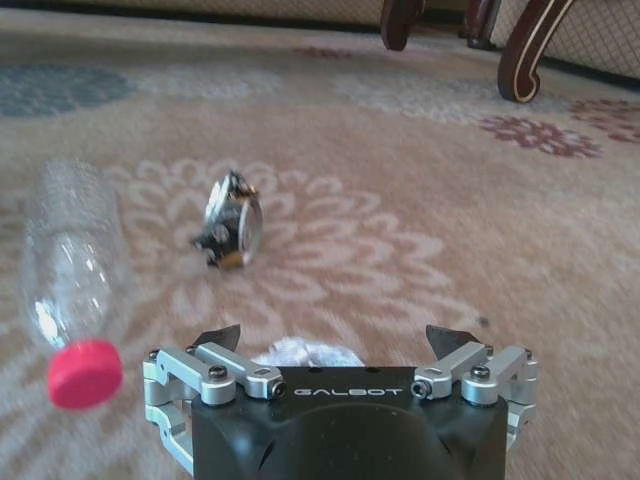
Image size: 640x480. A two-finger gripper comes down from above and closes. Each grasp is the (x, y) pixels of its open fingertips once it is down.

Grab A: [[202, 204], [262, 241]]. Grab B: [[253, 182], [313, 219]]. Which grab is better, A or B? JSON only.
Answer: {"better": "A", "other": "misses"}

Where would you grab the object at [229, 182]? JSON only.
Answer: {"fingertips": [[197, 216], [265, 228]]}

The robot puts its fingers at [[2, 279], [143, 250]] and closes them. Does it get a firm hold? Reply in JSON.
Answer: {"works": true}

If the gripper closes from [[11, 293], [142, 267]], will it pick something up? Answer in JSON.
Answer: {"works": true}

